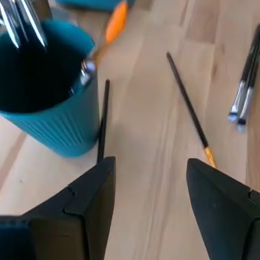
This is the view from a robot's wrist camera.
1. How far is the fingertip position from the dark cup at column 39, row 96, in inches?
5.4
